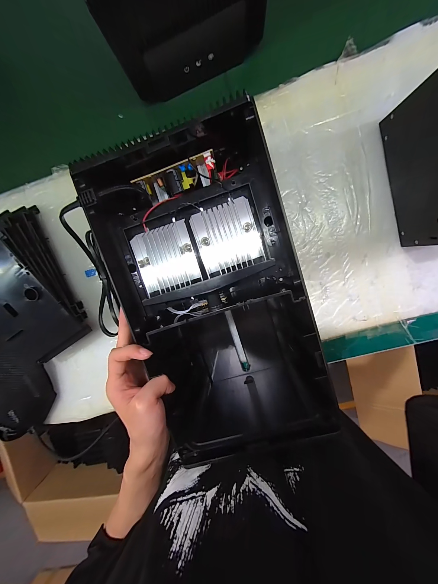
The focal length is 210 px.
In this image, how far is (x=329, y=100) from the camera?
29.8cm

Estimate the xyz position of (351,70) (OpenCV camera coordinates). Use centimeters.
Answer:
(18.4, -30.8, 29.0)

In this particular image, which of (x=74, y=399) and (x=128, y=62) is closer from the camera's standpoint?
(x=128, y=62)

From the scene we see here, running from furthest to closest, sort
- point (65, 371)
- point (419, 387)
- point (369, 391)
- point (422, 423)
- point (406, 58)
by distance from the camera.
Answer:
1. point (369, 391)
2. point (419, 387)
3. point (65, 371)
4. point (406, 58)
5. point (422, 423)

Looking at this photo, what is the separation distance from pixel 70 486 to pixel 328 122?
1.616 meters

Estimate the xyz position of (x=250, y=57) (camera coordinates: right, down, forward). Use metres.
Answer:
(0.048, -0.360, 0.321)

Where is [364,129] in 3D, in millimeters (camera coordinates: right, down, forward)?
(209, -233, 299)

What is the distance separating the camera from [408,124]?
256 millimetres

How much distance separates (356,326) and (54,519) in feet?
4.862

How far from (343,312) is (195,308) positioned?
0.794 ft

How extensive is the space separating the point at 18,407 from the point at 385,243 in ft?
2.176

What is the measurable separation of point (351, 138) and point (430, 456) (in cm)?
40.6

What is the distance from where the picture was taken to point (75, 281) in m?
0.369

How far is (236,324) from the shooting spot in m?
0.353

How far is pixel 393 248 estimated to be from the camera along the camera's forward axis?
1.053 ft

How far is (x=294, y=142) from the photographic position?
12.23 inches

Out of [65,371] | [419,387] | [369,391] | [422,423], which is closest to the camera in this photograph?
[422,423]

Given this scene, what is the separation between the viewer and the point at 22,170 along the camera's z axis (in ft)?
2.126

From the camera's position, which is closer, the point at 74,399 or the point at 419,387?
the point at 74,399

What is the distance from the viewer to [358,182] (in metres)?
0.311

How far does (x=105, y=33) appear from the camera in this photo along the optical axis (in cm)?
22.8

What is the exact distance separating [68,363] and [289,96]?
22.81 inches

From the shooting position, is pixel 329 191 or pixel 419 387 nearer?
pixel 329 191
